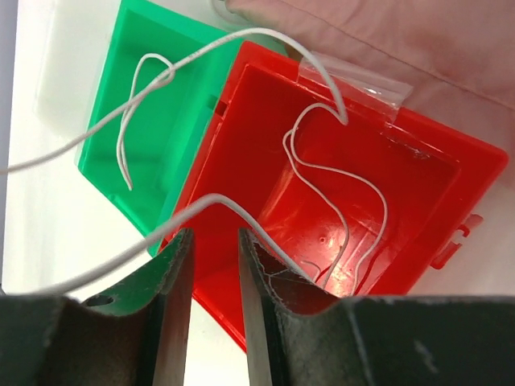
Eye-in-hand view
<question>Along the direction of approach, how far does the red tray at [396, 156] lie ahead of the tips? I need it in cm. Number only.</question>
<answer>5.6</answer>
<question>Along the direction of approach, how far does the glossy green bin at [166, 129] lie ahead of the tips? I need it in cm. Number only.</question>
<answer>16.4</answer>
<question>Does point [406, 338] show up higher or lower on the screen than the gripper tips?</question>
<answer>lower</answer>
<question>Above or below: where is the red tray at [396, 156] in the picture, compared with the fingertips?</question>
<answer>above</answer>
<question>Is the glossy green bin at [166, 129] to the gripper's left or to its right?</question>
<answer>left</answer>
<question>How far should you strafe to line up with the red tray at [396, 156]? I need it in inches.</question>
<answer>right 4.0</answer>
